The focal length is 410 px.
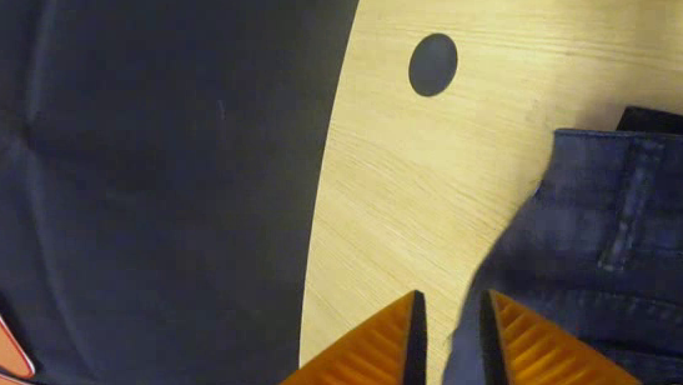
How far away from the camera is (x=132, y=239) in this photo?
33.6 centimetres

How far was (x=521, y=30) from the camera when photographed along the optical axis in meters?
0.232

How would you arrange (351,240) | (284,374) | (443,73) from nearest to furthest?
(443,73)
(351,240)
(284,374)

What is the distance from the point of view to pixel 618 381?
2.93 inches

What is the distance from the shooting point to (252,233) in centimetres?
42.8

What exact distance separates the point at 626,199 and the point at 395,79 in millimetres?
241

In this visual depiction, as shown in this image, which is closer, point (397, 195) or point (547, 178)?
point (547, 178)

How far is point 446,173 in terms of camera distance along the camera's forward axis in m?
0.298

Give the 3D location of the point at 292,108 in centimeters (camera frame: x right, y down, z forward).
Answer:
(-5.2, -9.5, 40.1)

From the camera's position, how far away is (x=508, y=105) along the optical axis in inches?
9.68

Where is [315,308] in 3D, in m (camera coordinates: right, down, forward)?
(-0.039, 0.168, 0.498)

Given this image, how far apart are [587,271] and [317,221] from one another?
32.5 centimetres

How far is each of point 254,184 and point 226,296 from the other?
15.4cm

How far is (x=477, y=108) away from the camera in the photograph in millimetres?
270

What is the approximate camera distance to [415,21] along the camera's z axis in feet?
1.064

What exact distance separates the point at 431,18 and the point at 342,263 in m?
0.294

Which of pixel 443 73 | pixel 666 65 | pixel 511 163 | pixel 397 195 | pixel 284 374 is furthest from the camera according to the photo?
pixel 284 374

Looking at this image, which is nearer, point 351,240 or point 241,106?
point 241,106

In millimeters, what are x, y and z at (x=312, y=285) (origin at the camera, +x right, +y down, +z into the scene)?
(-40, 133, 494)

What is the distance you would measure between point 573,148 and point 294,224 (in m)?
0.334

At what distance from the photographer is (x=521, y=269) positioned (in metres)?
0.232

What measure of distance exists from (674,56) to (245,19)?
1.100 feet

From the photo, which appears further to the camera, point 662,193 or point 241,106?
point 241,106
